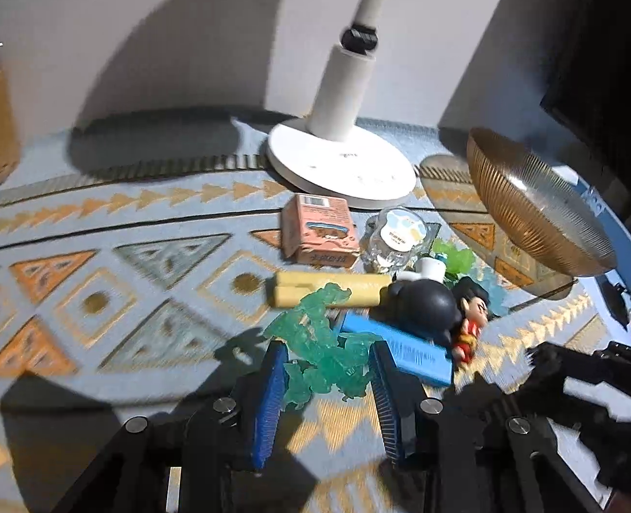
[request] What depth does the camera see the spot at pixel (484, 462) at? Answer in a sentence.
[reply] The depth is 0.057 m.
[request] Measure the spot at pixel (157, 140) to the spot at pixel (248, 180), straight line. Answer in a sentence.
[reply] It's about 0.121 m.
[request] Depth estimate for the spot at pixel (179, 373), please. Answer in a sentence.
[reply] That's 0.134 m.
